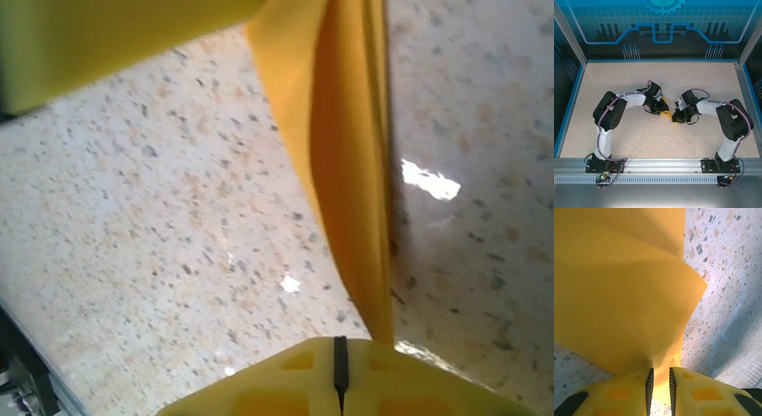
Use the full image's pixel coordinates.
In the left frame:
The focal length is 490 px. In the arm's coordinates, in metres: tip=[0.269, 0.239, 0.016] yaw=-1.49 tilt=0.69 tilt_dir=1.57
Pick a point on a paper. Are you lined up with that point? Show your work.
Paper: pixel (334, 126)
Spot straight below the gripper: (377, 333)
Gap right in the picture ≈ -0.003 m
Gap up in the picture ≈ 0.044 m
Picture right, in the arm's axes = (cos(yaw), sin(yaw)) = (cos(-1.49), sin(-1.49)) = (0.081, -0.997)
Picture up, in the arm's axes = (-sin(yaw), cos(yaw)) = (0.997, 0.081)
Move = gap right × picture right + gap up × picture up = -0.003 × (0.081, -0.997) + 0.044 × (0.997, 0.081) = (0.044, 0.007) m
New position = tip + move = (0.269, 0.239) + (0.044, 0.007) = (0.313, 0.246) m
Length of the move = √(0.044² + 0.007²) = 0.045 m
Lined up (within 0.02 m)? 0.045 ≥ 0.02, so no
